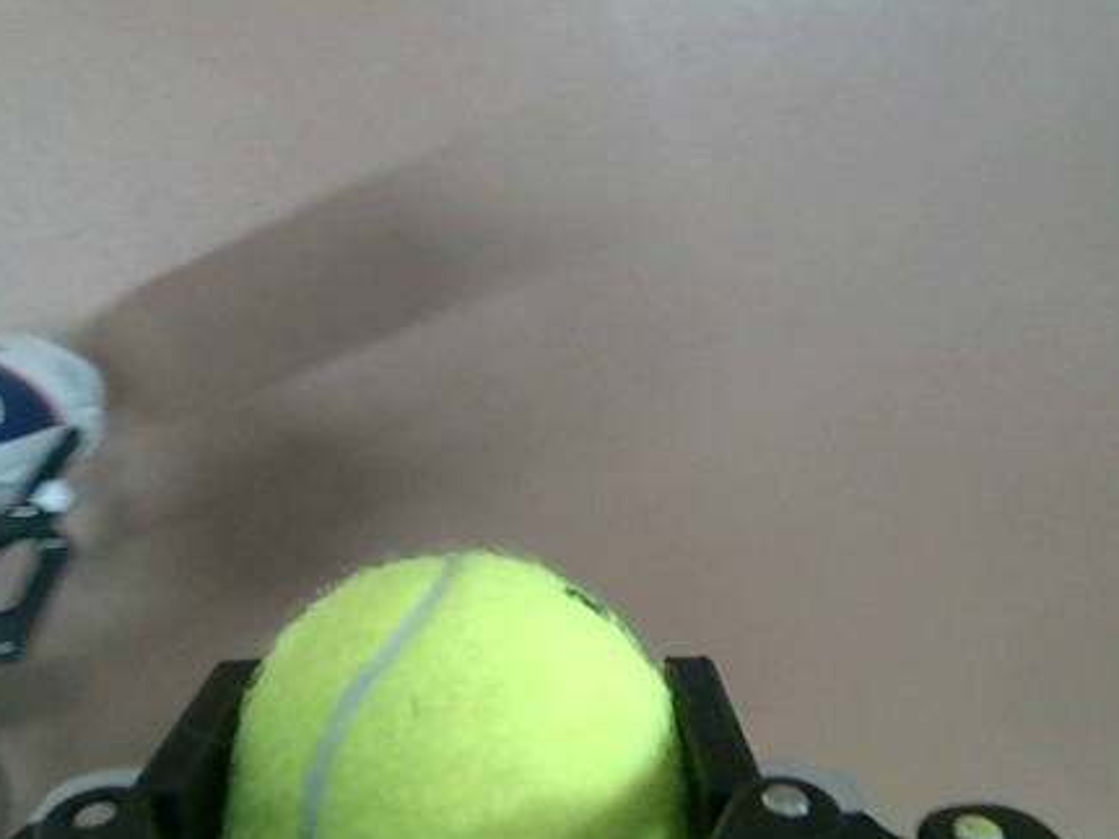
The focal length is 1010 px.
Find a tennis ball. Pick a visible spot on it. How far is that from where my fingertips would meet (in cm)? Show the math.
Where the fingertips would meet: pixel (464, 697), depth ~ 16.4 cm
Tennis ball: pixel (458, 780), depth ~ 11.7 cm
Ahead = object depth - fingertip depth = 11.7 - 16.4 = -4.7 cm
Right of the fingertips ~ 0.2 cm
Down from the fingertips ~ -0.7 cm
Total distance = sqrt(ahead**2 + right**2 + down**2) = sqrt((-4.7)**2 + 0.2**2 + (-0.7)**2) = 4.8 cm
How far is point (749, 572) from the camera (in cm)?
56.5
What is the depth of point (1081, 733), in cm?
58.2
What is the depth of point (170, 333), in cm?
54.3
